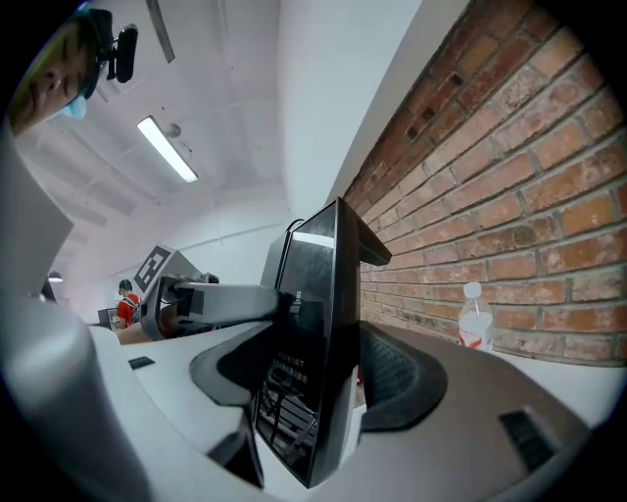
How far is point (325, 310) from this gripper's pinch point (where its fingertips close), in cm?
2.2

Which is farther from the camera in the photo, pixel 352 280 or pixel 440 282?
pixel 440 282

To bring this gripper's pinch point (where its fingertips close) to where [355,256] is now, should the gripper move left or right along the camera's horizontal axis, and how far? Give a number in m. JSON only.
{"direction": "right", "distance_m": 0.039}

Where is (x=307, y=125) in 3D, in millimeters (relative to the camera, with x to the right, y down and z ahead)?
(-39, -724, 701)

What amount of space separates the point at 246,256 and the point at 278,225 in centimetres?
89.1

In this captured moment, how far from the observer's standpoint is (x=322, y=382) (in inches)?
3.03

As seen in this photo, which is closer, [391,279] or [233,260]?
[391,279]

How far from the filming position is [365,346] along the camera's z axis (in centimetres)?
9.1

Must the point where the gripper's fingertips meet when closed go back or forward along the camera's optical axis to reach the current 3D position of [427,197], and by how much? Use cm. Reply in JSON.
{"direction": "forward", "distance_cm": 24.7}

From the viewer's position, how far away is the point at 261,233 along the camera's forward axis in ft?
9.28

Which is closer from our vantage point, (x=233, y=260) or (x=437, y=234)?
(x=437, y=234)

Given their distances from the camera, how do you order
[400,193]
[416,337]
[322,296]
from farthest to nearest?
[400,193], [322,296], [416,337]

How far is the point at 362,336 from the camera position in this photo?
3.71 inches

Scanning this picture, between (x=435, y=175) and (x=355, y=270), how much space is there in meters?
0.41

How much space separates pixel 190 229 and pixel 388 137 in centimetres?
349.6

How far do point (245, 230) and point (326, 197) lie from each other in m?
2.47

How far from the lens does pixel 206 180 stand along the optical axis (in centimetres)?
229.0

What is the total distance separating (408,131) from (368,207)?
0.37m

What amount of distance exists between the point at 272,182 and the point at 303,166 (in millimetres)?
2268

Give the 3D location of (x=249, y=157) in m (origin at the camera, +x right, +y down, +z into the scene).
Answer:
(-1.102, -1.595, 2.166)

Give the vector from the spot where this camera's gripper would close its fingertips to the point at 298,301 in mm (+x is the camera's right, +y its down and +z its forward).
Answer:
(-5, -13, 7)

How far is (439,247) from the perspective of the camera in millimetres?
354

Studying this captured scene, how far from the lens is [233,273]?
8.696ft

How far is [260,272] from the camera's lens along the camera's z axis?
9.049ft

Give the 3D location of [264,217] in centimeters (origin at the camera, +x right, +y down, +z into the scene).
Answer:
(-101.1, -68.1, 287.4)

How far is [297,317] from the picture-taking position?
109mm

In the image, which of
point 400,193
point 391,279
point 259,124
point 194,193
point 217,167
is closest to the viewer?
point 400,193
